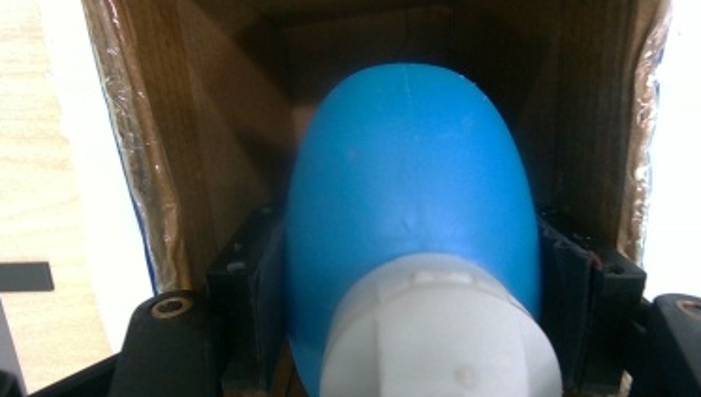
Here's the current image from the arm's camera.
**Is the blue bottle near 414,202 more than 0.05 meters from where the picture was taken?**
Yes.

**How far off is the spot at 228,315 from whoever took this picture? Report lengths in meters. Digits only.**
0.070

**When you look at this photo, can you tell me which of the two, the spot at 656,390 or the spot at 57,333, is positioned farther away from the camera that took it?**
spot at 57,333

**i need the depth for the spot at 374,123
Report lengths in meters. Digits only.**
0.078

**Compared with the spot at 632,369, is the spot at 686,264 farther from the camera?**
Yes.

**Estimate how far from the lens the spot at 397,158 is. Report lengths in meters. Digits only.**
0.074

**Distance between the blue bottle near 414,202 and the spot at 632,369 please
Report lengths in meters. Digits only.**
0.048

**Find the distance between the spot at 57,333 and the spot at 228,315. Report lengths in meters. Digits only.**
0.309

